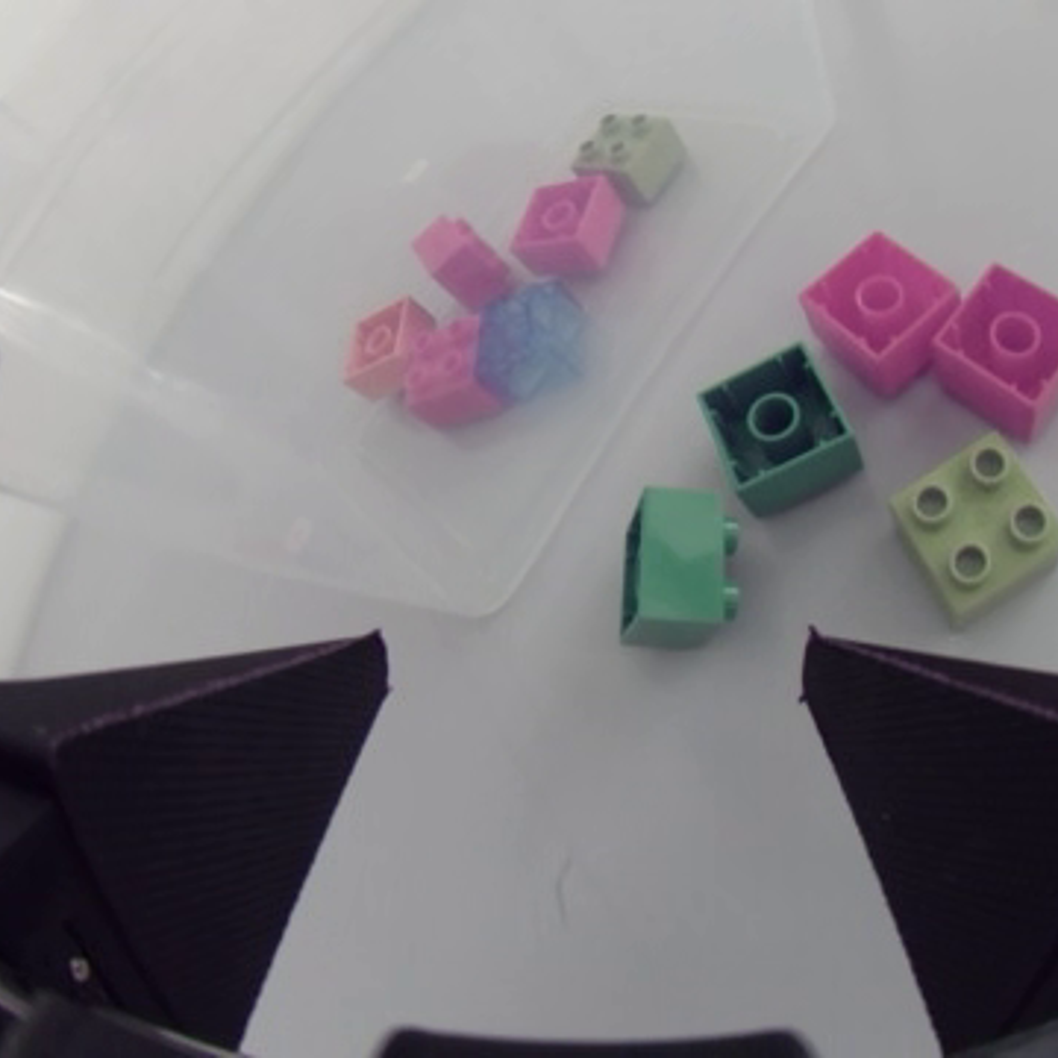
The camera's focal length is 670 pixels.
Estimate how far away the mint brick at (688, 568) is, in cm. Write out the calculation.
Physical size ~ 2.3 cm
Endpoints: (623, 565), (726, 571)
Apparent size = sqrt((726 - 623)**2 + (571 - 565)**2) = 103 px
Distance from the camera = focal length * physical size / apparent size = 670 * 2.3 / 103 = 15.0 cm
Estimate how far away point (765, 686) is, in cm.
15.4
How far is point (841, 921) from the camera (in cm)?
12.0
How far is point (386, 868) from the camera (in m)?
0.183
